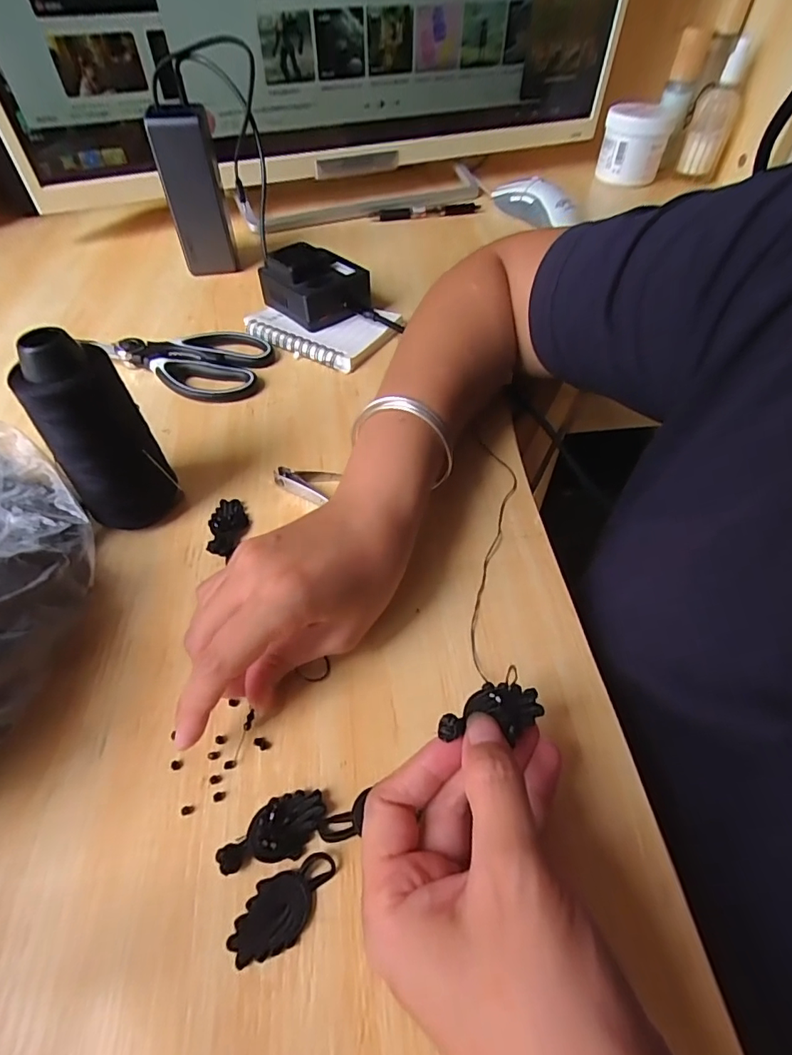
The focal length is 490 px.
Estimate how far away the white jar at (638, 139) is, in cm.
67.9
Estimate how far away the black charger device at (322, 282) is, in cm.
43.9
